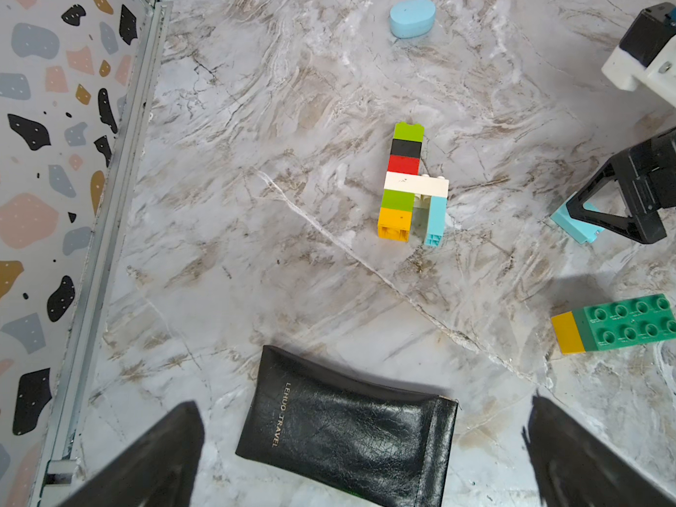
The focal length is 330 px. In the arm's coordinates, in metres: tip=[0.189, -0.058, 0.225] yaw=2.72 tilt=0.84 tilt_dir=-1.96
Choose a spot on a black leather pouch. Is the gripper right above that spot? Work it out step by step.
Black leather pouch: at (361, 436)
Going straight down, the gripper lands at: (372, 384)
Error right in the image ≈ -0.009 m
Error up in the image ≈ -0.038 m
Image right, in the arm's axes = (cos(yaw), sin(yaw)) = (cos(2.72), sin(2.72)) = (-0.912, 0.409)
Image up, in the arm's axes = (-sin(yaw), cos(yaw)) = (-0.409, -0.912)
Move = error right × image right + error up × image up = -0.009 × (-0.912, 0.409) + (-0.038) × (-0.409, -0.912) = (0.024, 0.031) m
New position = tip + move = (0.189, -0.058) + (0.024, 0.031) = (0.213, -0.027) m
Distance to move = √(0.024² + 0.031²) = 0.039 m
Lined up (within 0.02 m)? 0.039 ≥ 0.02, so no
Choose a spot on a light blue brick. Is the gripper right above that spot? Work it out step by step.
Light blue brick: at (439, 202)
Going straight down, the gripper lands at: (372, 384)
Error right in the image ≈ 0.069 m
Error up in the image ≈ 0.155 m
Image right, in the arm's axes = (cos(yaw), sin(yaw)) = (cos(2.72), sin(2.72)) = (-0.912, 0.409)
Image up, in the arm's axes = (-sin(yaw), cos(yaw)) = (-0.409, -0.912)
Move = error right × image right + error up × image up = 0.069 × (-0.912, 0.409) + 0.155 × (-0.409, -0.912) = (-0.126, -0.113) m
New position = tip + move = (0.189, -0.058) + (-0.126, -0.113) = (0.063, -0.171) m
Distance to move = √((-0.126)² + (-0.113)²) = 0.169 m
Lined up (within 0.02 m)? 0.169 ≥ 0.02, so no
